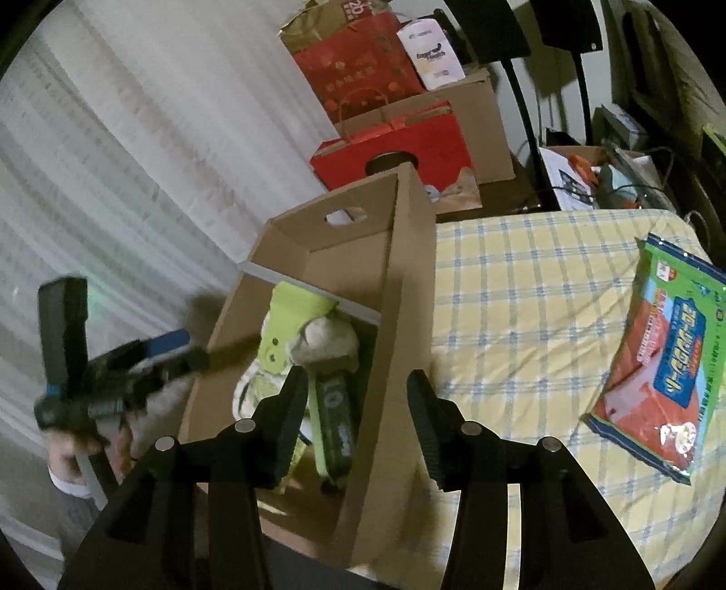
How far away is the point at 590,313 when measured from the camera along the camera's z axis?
18.7 cm

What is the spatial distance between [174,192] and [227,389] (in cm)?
26.4

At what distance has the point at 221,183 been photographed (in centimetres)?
36.0

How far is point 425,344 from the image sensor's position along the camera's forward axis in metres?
0.232

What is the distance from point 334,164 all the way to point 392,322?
0.488 meters

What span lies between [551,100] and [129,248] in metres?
1.184

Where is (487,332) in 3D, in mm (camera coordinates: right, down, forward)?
(121, 29, 236)

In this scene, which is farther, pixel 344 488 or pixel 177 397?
pixel 177 397

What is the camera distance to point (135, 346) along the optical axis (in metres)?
0.209

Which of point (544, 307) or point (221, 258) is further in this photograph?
point (221, 258)

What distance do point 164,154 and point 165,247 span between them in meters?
0.141

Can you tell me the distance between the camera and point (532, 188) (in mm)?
518

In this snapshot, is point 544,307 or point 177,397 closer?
point 544,307

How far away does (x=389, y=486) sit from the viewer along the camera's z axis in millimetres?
149

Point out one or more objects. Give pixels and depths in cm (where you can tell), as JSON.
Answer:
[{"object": "cardboard box", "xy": [390, 291], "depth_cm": 19.5}, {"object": "glossy green-and-red wipes packet", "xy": [658, 359]}, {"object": "yellow-and-blue checked tablecloth", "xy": [522, 295], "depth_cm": 23.5}]

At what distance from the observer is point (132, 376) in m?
0.133

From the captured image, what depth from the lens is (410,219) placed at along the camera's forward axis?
0.235 metres

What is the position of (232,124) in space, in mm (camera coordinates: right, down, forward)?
(-201, -286, 353)
